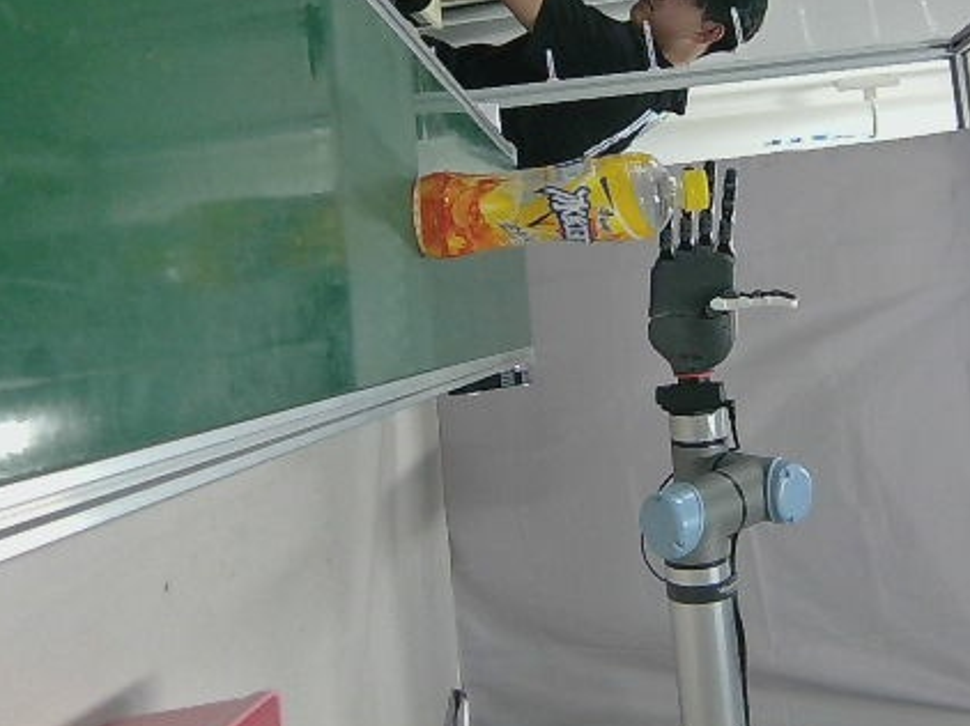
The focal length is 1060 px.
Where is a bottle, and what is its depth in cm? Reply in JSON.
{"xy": [605, 198], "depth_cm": 81.6}
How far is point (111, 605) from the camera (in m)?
0.69
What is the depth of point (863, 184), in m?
1.71
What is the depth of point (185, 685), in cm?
77.4
